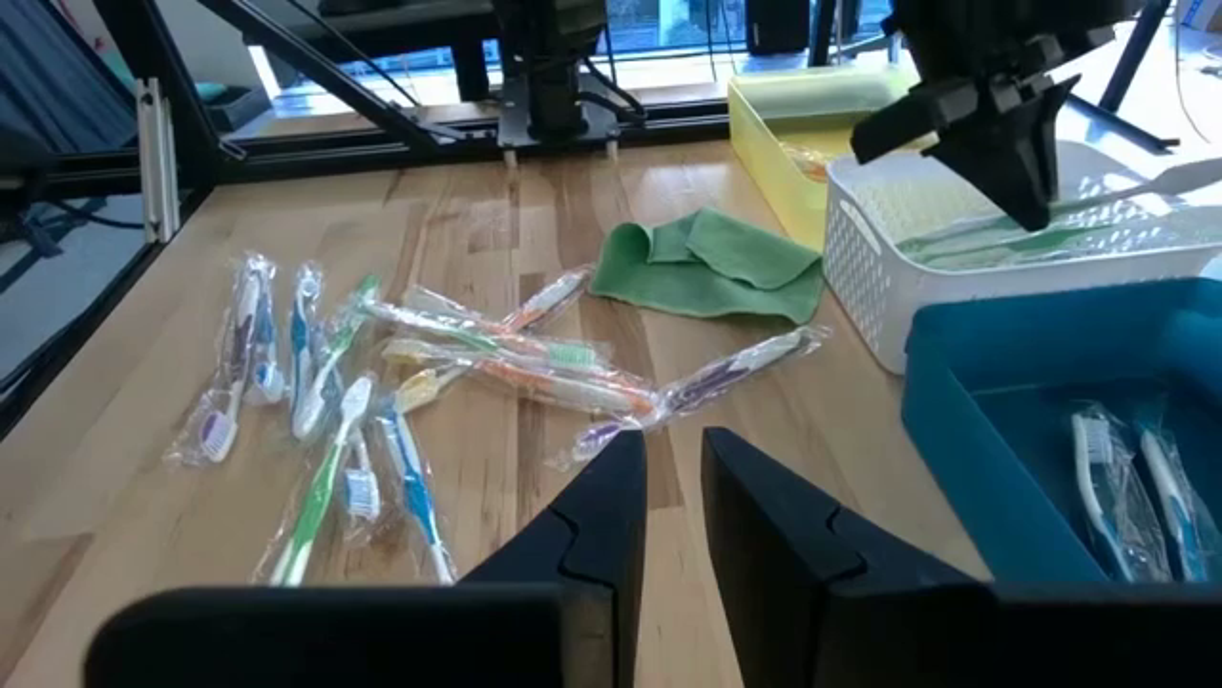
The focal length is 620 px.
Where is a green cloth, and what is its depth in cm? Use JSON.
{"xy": [701, 266], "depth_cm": 47.5}
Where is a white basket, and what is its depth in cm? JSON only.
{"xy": [902, 193], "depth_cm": 44.5}
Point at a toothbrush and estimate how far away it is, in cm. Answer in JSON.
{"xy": [218, 430], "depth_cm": 36.1}
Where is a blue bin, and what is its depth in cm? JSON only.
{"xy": [1117, 344], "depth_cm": 35.7}
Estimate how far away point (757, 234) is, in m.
0.49
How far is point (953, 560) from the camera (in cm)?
29.1
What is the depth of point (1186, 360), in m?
0.35
